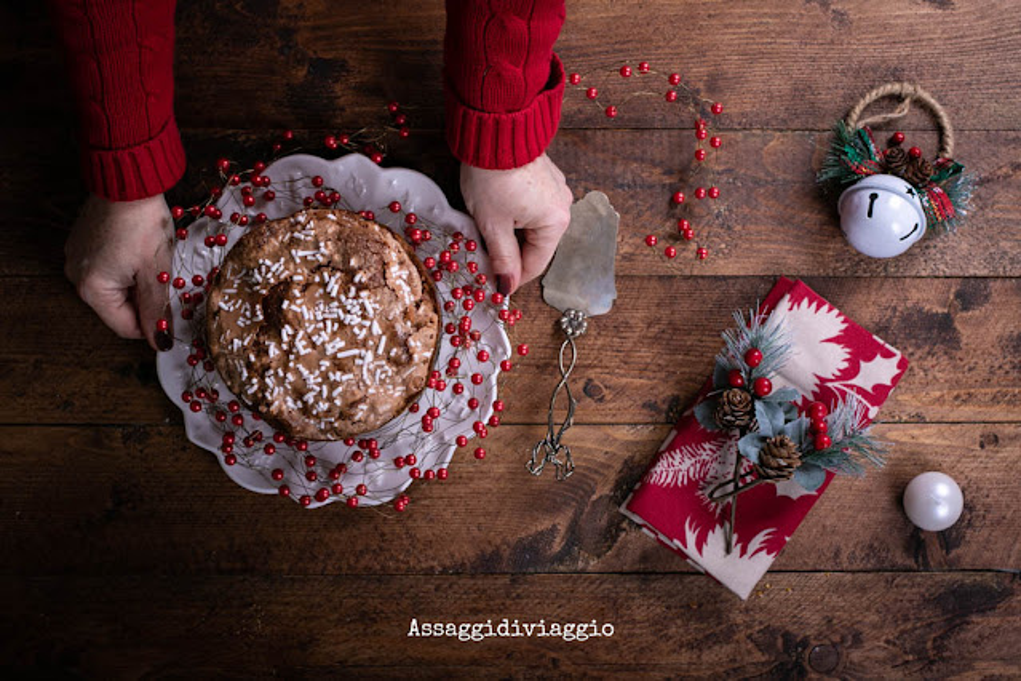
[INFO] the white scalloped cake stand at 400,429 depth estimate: 81 centimeters
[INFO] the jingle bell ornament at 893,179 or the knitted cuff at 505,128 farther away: The jingle bell ornament
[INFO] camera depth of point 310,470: 80 centimeters
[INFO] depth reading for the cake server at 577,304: 86 centimeters
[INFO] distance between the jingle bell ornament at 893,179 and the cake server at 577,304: 29 centimeters
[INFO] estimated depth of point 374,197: 79 centimeters
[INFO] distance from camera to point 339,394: 73 centimeters
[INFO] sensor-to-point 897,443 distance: 88 centimeters
